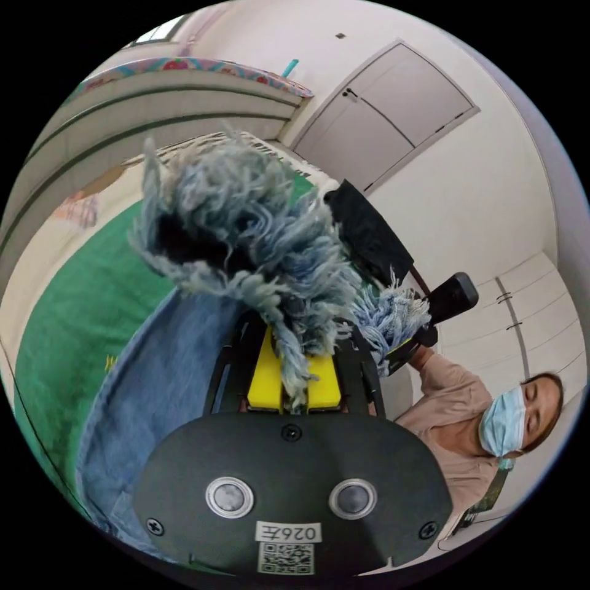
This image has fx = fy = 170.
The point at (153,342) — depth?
7.2 in
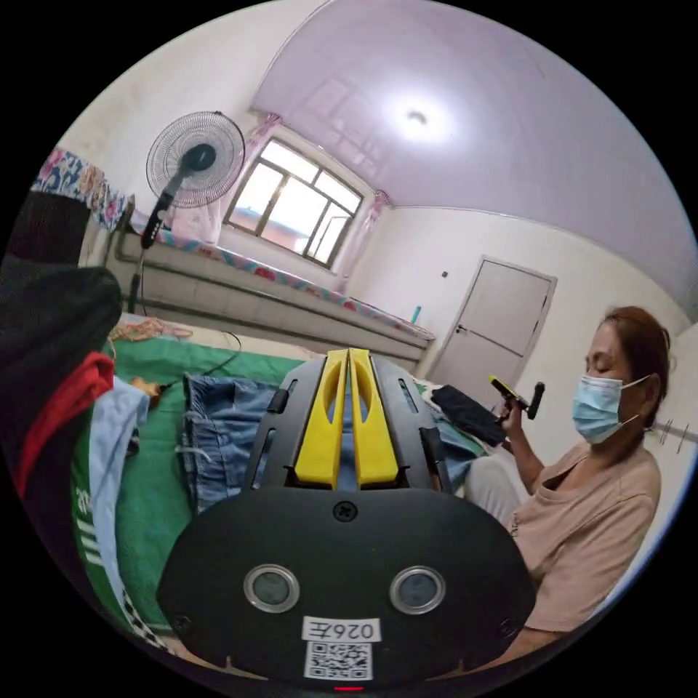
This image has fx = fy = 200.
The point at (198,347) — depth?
22.8 in
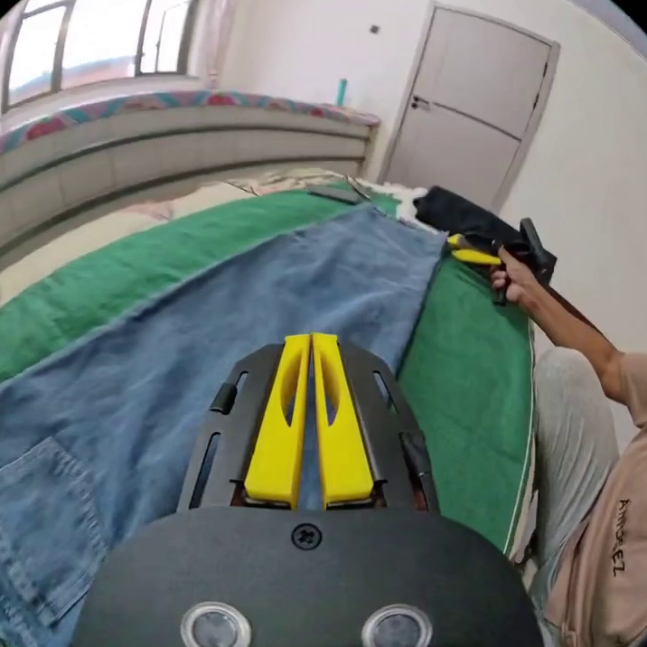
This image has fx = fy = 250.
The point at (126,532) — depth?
4.7 in
